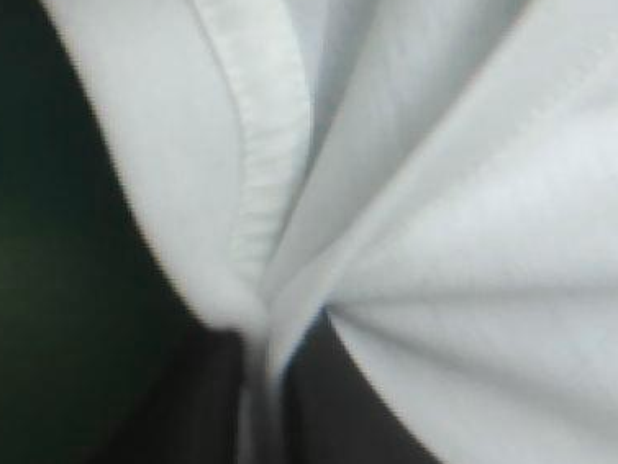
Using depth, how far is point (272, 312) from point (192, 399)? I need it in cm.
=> 2.1 cm
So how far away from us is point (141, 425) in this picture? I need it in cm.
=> 8.4 cm
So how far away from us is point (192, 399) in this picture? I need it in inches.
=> 3.5 in
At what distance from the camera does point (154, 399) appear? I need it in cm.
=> 8.9 cm
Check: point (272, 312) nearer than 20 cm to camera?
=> Yes
